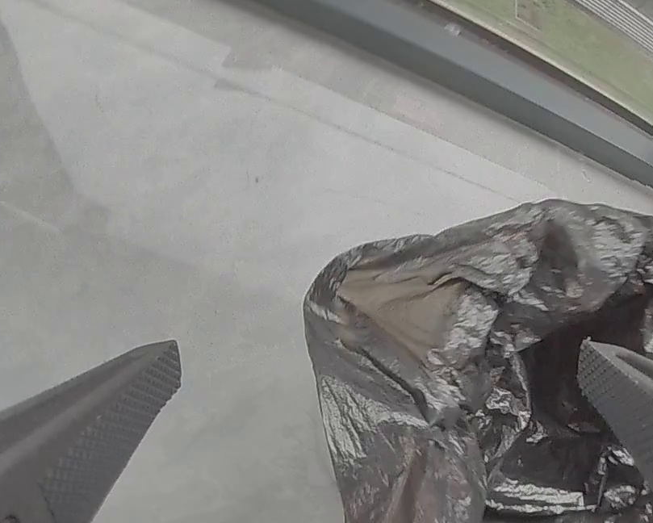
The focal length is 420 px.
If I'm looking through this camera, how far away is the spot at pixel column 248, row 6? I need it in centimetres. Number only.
44.5
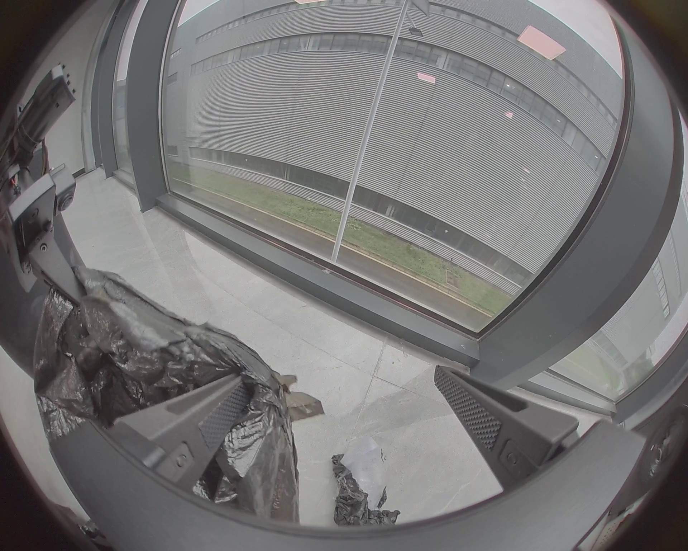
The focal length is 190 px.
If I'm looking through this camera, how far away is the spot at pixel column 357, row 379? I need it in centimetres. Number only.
36.4
